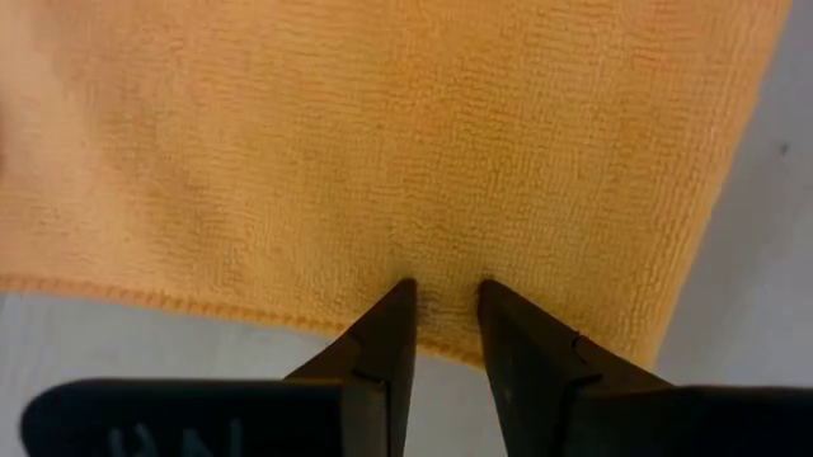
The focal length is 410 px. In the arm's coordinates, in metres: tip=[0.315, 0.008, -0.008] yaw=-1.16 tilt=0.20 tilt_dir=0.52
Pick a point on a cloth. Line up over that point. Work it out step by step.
Cloth: pixel (275, 154)
Where the gripper would land: (447, 302)
Gap right in the picture ≈ -0.045 m
Gap up in the picture ≈ 0.039 m
Picture right, in the arm's axes = (cos(yaw), sin(yaw)) = (cos(-1.16), sin(-1.16)) = (0.399, -0.917)
Picture up, in the arm's axes = (-sin(yaw), cos(yaw)) = (0.917, 0.399)
Move = gap right × picture right + gap up × picture up = -0.045 × (0.399, -0.917) + 0.039 × (0.917, 0.399) = (0.018, 0.057) m
New position = tip + move = (0.315, 0.008) + (0.018, 0.057) = (0.333, 0.065) m
Distance to move = √(0.018² + 0.057²) = 0.060 m
Lined up already (within 0.02 m)? 0.060 ≥ 0.02, so no
